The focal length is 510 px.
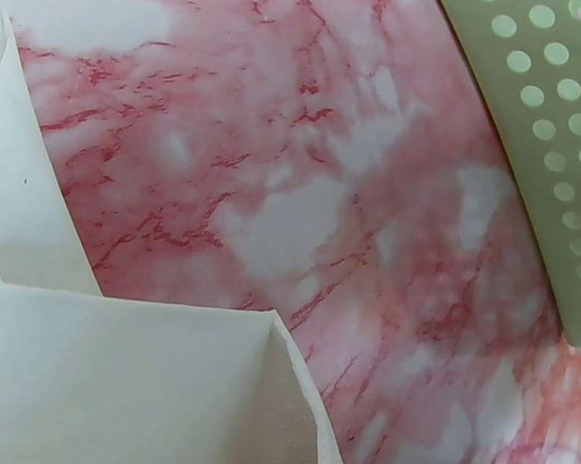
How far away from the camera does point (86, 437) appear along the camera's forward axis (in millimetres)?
54

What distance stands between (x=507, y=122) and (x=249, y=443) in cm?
16.5

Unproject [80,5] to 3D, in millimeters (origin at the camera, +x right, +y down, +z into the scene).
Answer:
(-40, -42, 81)

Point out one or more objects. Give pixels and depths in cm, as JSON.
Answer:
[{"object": "paper napkin", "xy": [63, 387], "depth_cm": 5.3}]

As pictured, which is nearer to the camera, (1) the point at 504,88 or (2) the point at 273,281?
(2) the point at 273,281

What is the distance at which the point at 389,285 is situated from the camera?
0.451 feet

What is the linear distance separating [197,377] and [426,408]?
100mm

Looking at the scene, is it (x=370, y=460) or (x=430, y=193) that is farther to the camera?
(x=430, y=193)

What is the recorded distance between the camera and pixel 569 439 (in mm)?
256

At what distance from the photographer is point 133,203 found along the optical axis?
88 mm

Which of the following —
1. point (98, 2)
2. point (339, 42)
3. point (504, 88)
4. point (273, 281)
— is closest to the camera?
point (98, 2)

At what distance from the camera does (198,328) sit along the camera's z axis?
7.0cm

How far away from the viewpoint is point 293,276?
11.3 cm

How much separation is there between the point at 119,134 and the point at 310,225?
0.050 meters

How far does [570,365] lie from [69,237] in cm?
27.9

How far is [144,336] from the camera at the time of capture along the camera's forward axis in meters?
0.064

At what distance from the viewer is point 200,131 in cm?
9.9

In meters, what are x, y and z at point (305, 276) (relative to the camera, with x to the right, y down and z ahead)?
(0.003, 0.010, 0.116)
